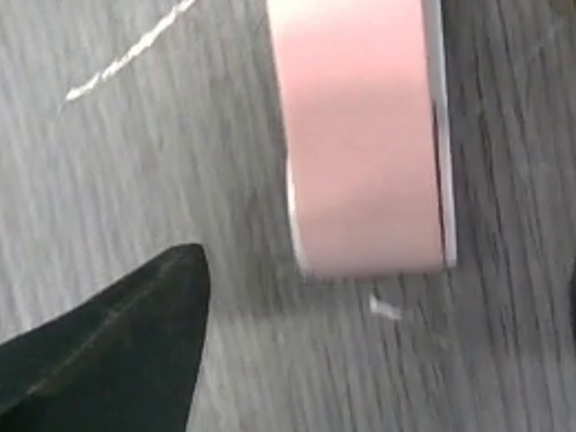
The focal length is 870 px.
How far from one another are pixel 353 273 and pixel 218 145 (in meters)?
0.045

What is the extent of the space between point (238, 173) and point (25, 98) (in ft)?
0.140

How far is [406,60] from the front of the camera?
11.9cm

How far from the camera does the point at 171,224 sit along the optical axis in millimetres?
174

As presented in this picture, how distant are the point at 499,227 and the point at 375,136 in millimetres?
50

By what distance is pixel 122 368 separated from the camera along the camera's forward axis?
110mm

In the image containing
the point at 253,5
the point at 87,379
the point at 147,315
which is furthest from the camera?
the point at 253,5

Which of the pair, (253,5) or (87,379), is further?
(253,5)

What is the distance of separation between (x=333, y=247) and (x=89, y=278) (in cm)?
6.5

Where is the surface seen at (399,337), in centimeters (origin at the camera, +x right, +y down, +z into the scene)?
(2.2, 2.4, 17.3)

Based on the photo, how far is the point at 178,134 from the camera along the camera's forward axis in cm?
16.9

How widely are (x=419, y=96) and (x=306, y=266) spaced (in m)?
0.033

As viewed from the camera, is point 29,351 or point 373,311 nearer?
point 29,351

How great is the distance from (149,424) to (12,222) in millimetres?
73

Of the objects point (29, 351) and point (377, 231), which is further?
point (377, 231)

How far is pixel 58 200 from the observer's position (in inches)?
6.92

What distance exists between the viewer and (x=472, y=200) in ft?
0.535

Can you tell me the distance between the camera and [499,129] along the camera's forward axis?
0.159 meters

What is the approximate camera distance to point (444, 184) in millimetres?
129

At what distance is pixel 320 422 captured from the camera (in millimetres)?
180

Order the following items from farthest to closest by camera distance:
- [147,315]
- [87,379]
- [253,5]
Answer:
[253,5], [147,315], [87,379]

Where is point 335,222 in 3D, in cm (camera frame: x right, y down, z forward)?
(0.7, 0.1, 13.1)

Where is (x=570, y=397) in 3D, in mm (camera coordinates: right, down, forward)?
(57, 36, 171)
